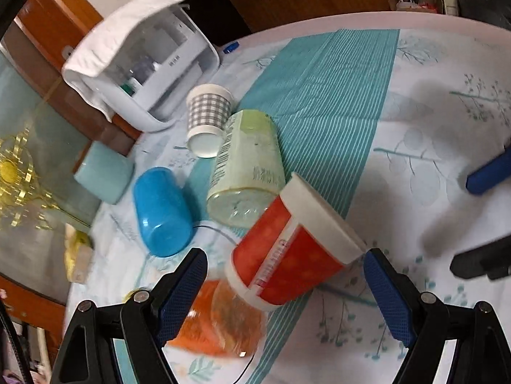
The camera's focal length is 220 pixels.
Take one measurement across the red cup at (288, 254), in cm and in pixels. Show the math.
Real span ~ 5.2 cm
Edges: (256, 222), (318, 284)
Span in the image = sqrt((318 - 256)**2 + (284 - 222)**2) = 88 px
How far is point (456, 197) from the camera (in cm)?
13.6
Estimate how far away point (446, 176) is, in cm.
14.8
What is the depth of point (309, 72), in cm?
29.7
